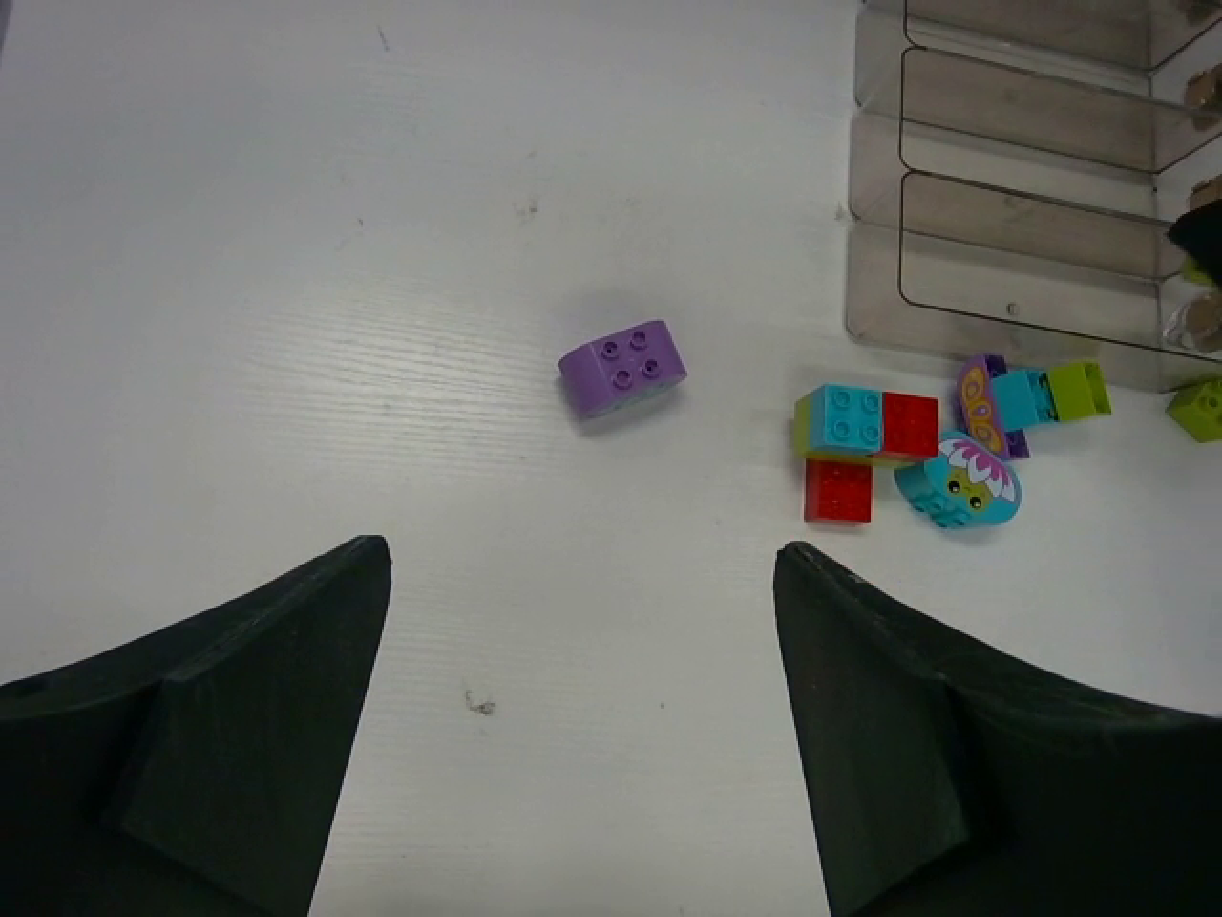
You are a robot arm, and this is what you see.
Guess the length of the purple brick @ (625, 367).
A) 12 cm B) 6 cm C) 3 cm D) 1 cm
B
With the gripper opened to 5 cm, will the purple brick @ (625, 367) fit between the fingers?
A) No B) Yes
B
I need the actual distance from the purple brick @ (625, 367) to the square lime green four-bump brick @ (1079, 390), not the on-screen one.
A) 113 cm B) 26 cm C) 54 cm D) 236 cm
B
